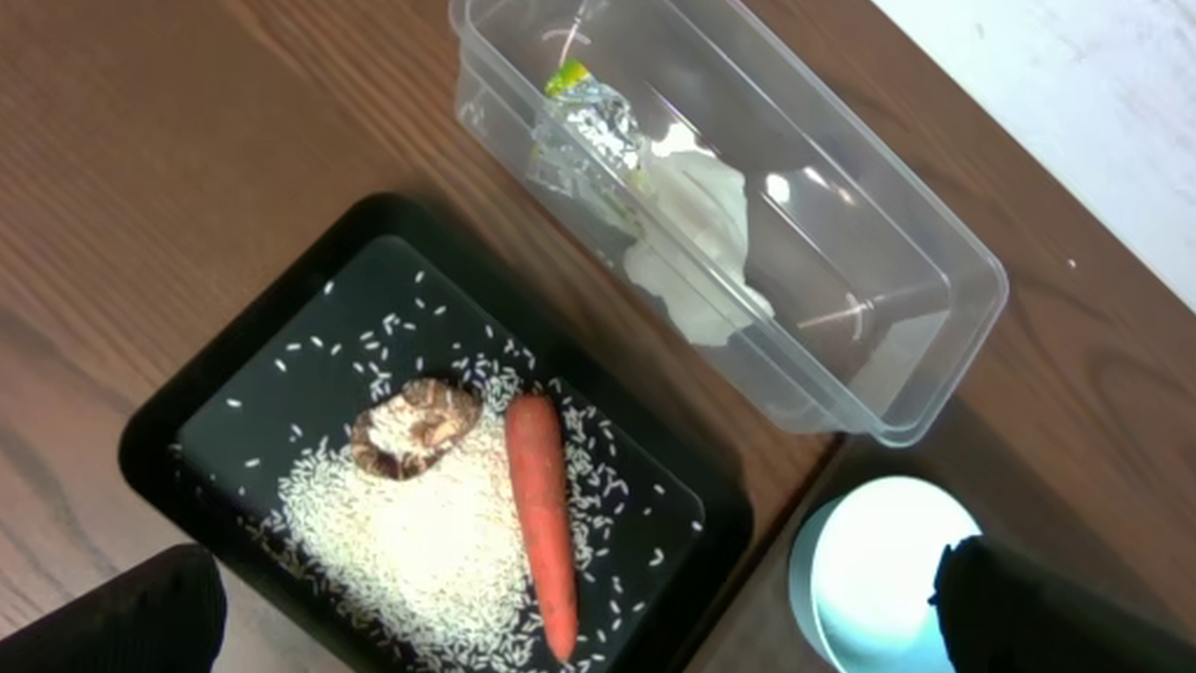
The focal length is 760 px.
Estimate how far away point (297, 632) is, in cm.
36.3
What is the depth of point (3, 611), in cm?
33.7
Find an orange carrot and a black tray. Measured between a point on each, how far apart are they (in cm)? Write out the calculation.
Orange carrot: at (533, 431), depth ~ 39.1 cm
Black tray: at (393, 260), depth ~ 41.9 cm
Offset across the image ~ 11.9 cm
Depth offset = 41.9 - 39.1 = 2.8 cm
Straight-line distance = sqrt(offset across the image**2 + depth offset**2) = sqrt(11.9**2 + 2.8**2) = 12.2 cm
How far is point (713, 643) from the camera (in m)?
0.421
